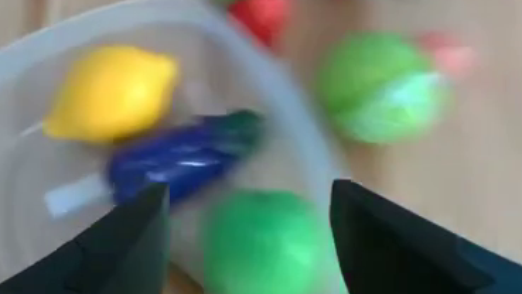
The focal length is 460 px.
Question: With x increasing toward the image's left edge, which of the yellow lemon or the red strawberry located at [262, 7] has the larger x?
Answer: The yellow lemon.

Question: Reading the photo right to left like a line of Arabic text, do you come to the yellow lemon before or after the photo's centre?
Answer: After.

